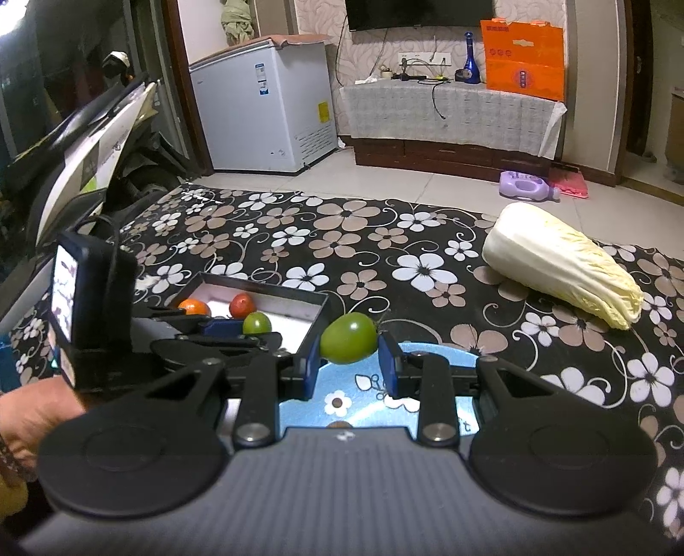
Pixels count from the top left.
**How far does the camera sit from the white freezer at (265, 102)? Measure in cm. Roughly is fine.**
Looks like 166 centimeters.

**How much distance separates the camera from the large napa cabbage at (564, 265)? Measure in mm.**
Looks like 266 millimeters.

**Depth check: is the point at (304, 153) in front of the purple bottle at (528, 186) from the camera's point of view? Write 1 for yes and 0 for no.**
0

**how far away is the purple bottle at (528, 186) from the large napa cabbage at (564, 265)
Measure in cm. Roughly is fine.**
Looks like 132 centimeters.

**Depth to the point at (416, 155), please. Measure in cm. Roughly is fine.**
The depth is 170 centimeters.

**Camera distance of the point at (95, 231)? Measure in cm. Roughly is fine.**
Roughly 91 centimeters from the viewpoint.

